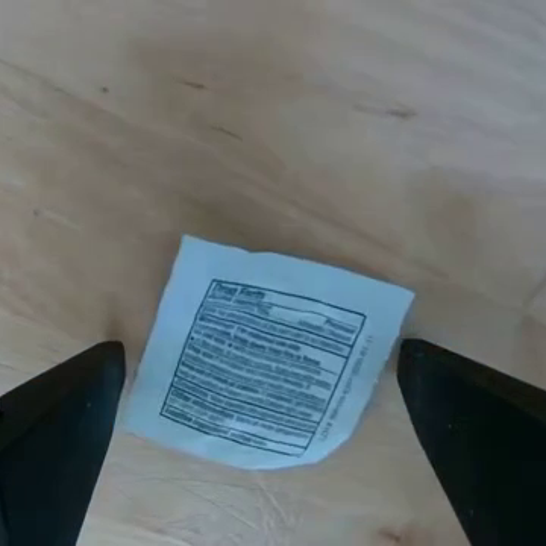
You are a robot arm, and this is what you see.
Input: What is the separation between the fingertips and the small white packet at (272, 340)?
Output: 1.7 centimeters
